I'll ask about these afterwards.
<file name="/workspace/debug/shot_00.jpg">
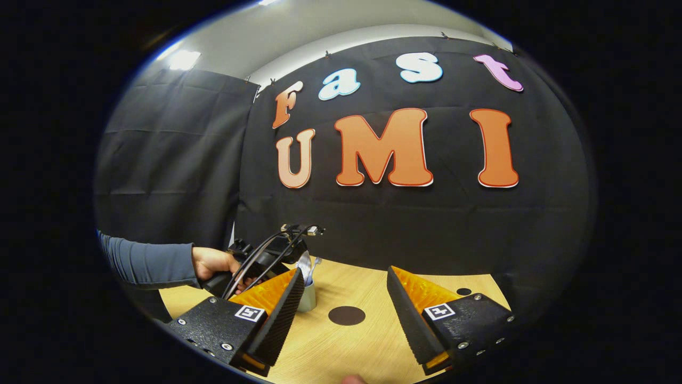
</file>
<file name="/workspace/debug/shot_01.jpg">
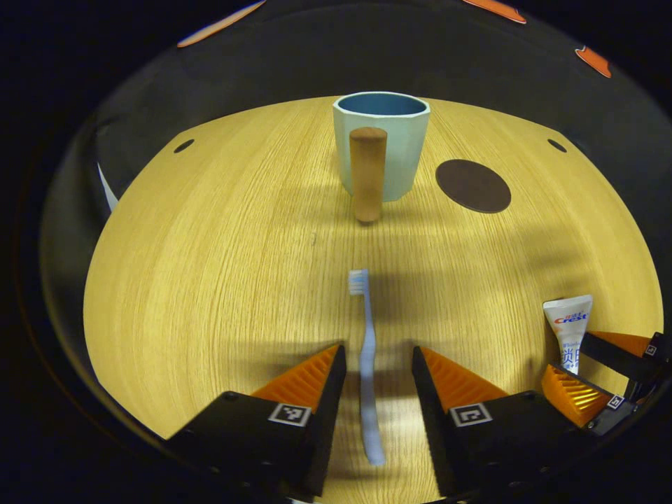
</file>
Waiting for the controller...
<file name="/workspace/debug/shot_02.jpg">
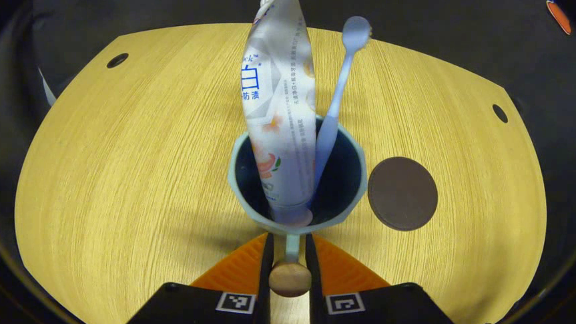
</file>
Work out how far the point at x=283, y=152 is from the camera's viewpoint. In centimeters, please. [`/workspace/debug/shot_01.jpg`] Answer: 27.3
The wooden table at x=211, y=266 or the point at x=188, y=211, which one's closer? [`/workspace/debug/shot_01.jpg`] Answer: wooden table at x=211, y=266
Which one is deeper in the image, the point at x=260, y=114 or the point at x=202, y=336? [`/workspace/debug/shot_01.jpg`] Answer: point at x=260, y=114
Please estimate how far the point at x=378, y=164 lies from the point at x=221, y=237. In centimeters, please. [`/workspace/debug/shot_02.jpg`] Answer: 20.9
